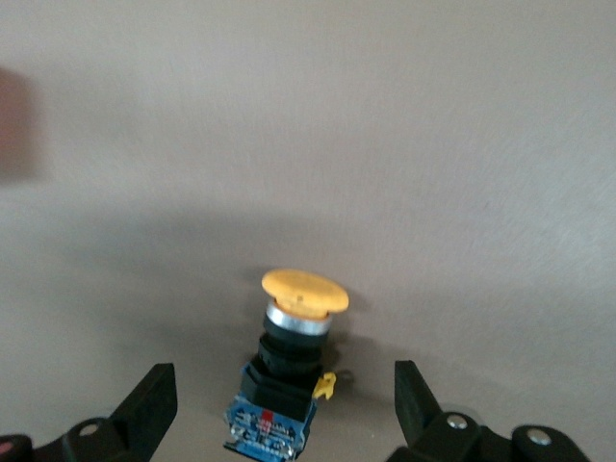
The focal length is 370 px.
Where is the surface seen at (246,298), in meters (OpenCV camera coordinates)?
(-0.032, 0.033, 0.186)

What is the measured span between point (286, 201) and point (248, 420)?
0.325 feet

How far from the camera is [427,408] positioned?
0.114 meters

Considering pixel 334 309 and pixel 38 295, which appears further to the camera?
pixel 38 295

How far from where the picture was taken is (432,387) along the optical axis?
17.3 cm

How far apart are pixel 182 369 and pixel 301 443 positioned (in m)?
0.076

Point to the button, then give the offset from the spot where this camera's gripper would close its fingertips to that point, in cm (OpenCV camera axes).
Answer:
(291, 359), offset (0.3, -0.6, -0.6)

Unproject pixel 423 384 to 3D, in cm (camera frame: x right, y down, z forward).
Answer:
(3.9, 5.2, 12.7)

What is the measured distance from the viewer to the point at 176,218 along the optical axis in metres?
0.192

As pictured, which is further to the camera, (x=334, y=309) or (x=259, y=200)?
(x=259, y=200)

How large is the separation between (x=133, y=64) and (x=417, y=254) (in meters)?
0.174

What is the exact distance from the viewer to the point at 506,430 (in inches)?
6.59

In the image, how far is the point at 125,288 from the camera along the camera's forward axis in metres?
0.198

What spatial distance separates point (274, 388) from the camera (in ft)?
0.514

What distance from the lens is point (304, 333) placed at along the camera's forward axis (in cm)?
15.8

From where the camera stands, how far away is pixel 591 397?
161 mm

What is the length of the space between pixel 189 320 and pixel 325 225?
8.6 centimetres
